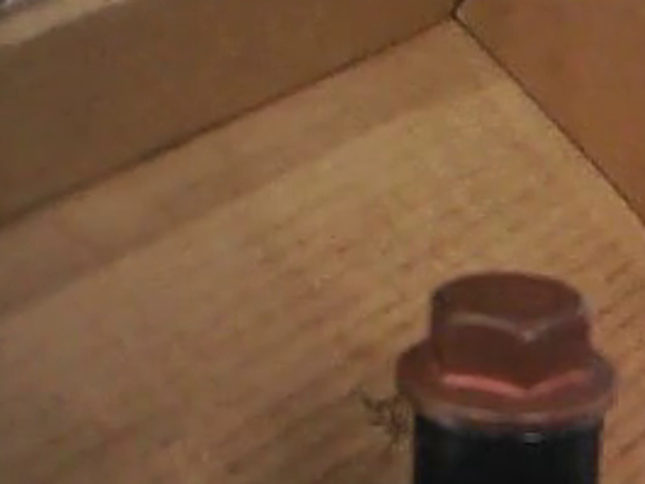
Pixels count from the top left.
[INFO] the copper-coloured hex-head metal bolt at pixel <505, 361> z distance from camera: 10.4 cm
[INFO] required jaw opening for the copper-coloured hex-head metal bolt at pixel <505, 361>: 1.7 cm
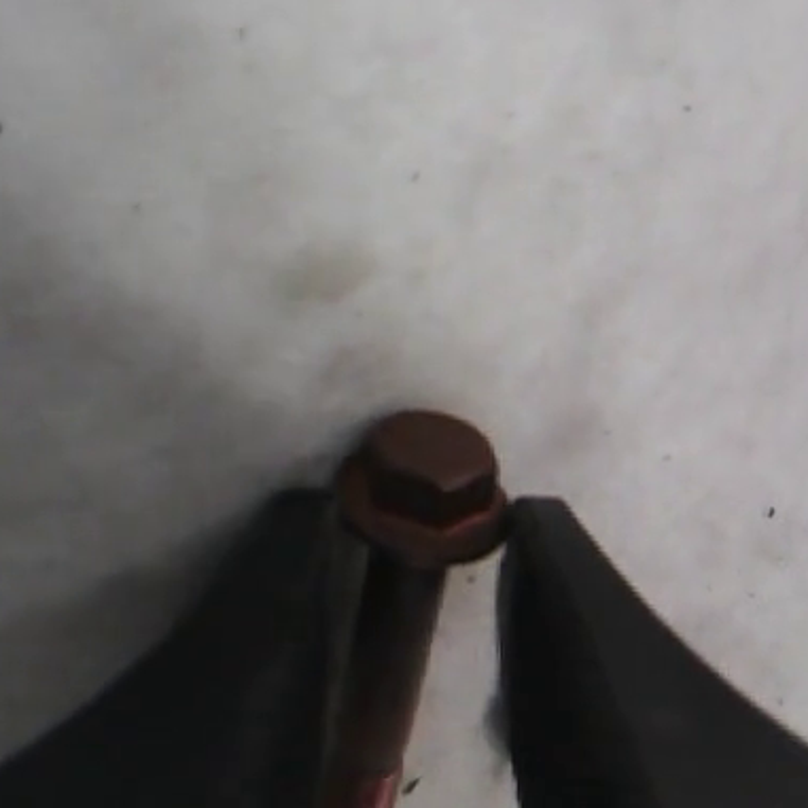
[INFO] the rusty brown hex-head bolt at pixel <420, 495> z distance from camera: 10.5 cm
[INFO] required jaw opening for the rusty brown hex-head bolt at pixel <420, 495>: 1.6 cm
